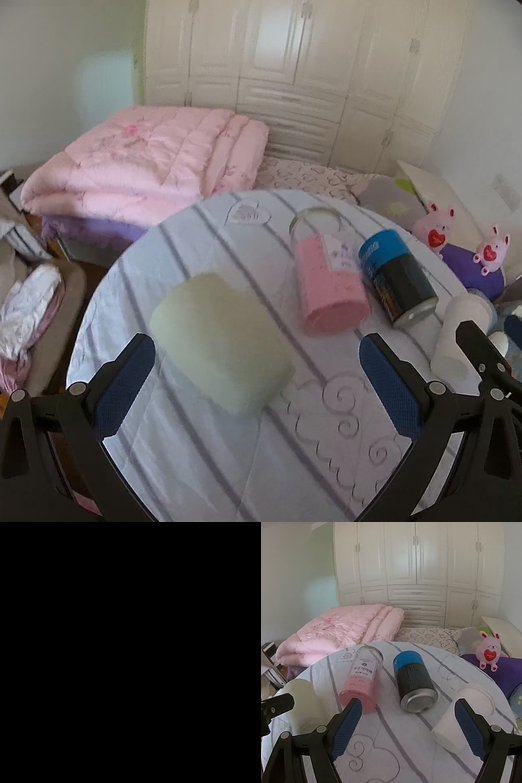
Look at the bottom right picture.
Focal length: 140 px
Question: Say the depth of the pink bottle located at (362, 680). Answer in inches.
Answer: Looks like 9.0in.

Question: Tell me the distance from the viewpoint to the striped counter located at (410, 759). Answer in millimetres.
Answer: 160mm from the camera.

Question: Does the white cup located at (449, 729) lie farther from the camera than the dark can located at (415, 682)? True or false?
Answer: False

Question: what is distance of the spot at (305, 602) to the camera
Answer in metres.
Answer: It's roughly 2.425m from the lens.

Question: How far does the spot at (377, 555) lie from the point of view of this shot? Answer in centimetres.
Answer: Close to 156.3cm.

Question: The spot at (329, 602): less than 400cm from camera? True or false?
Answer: True

